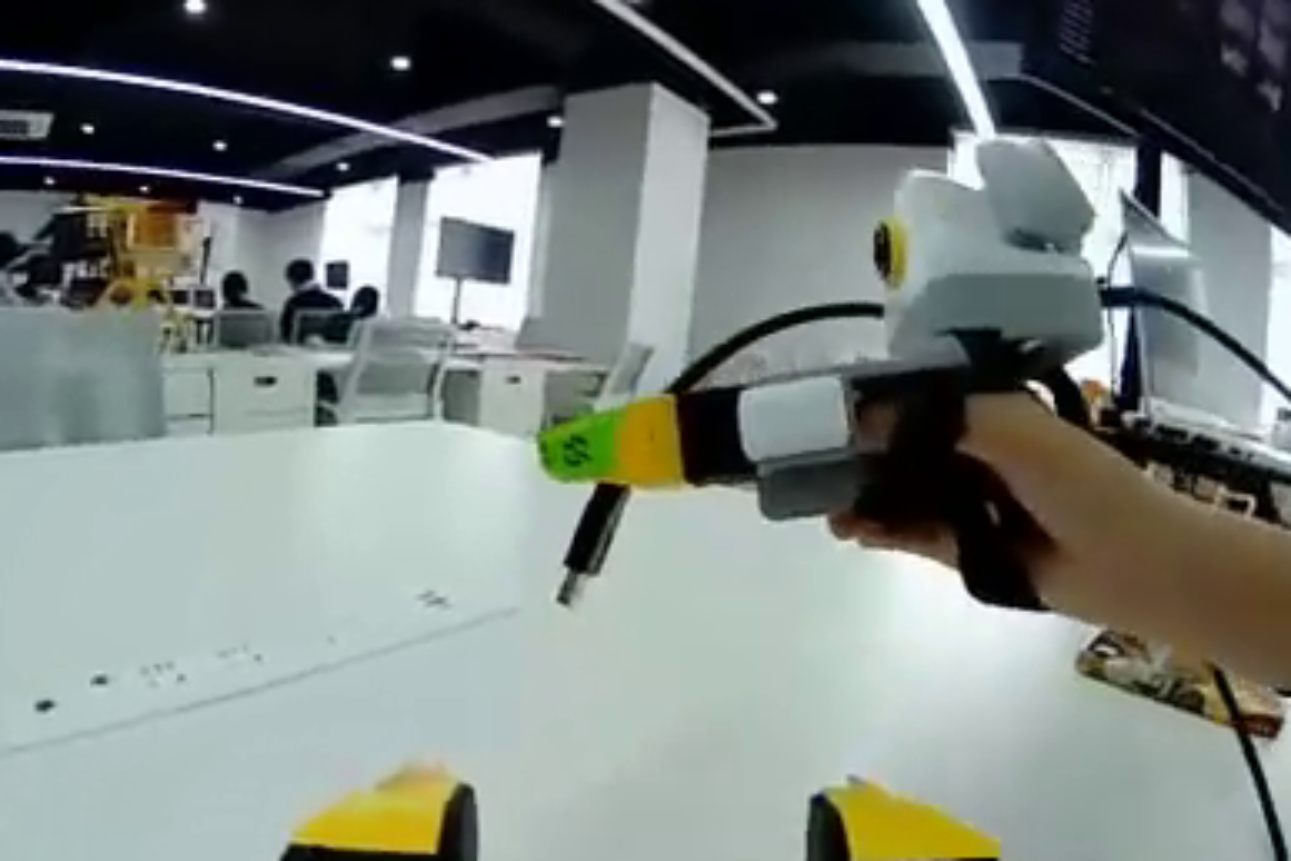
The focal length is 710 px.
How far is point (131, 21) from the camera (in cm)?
293.4
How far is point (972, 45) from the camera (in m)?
2.970
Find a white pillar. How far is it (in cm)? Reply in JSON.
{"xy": [628, 178], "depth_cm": 400.6}
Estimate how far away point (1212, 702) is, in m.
0.276
